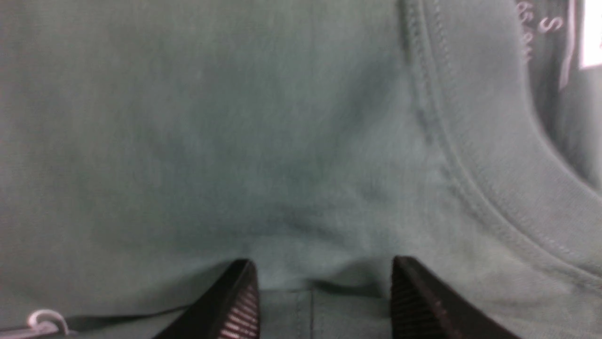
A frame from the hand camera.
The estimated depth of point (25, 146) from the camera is 108 millimeters.
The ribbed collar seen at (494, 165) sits 125 millimeters from the camera.
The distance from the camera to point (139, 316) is 123 millimeters.
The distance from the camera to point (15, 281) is 115 millimeters.
